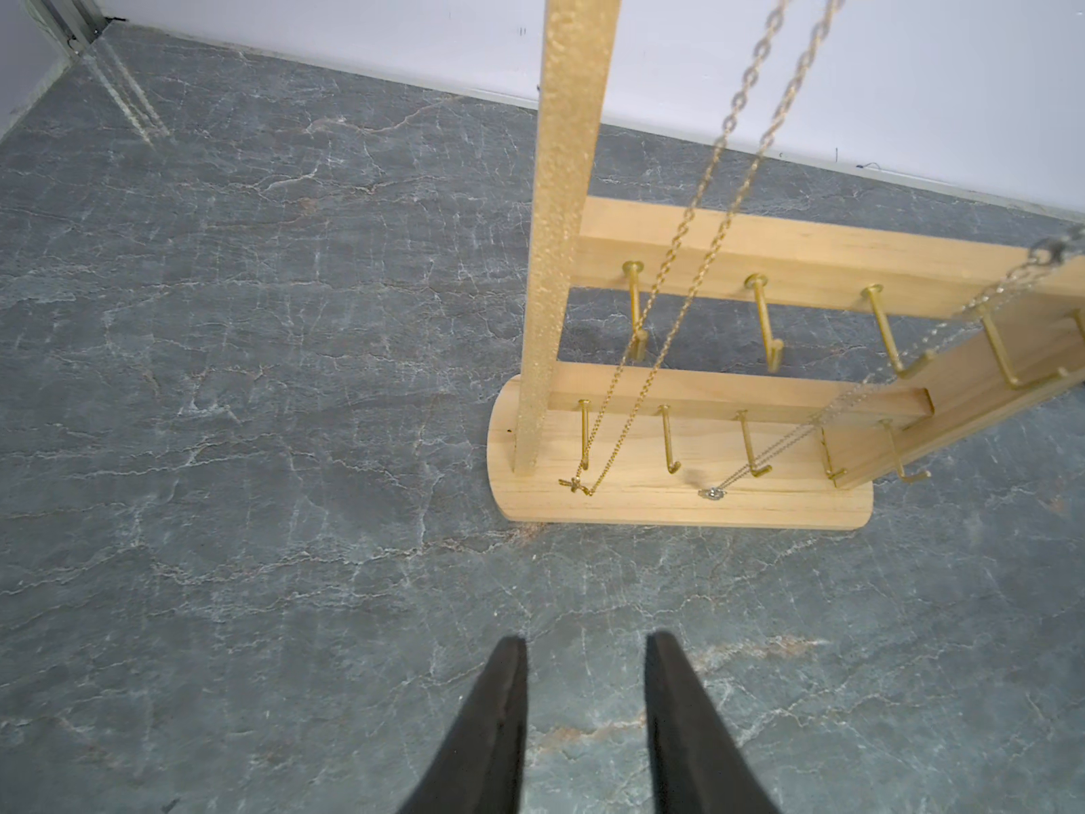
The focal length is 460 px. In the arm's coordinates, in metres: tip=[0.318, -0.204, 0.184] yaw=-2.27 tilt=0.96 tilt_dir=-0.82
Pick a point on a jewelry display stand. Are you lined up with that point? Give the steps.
Jewelry display stand: at (801, 503)
Going straight down, the gripper lands at: (522, 658)
Error right in the picture ≈ 0.172 m
Error up in the picture ≈ 0.082 m
Picture right, in the arm's axes = (cos(yaw), sin(yaw)) = (cos(-2.27), sin(-2.27)) = (-0.644, -0.765)
Picture up, in the arm's axes = (-sin(yaw), cos(yaw)) = (0.765, -0.644)
Move = error right × picture right + error up × picture up = 0.172 × (-0.644, -0.765) + 0.082 × (0.765, -0.644) = (-0.048, -0.184) m
Target = tip + move = (0.318, -0.204) + (-0.048, -0.184) = (0.270, -0.388) m
Distance to move = √((-0.048)² + (-0.184)²) = 0.190 m
Lined up (within 0.02 m)? 0.190 ≥ 0.02, so no
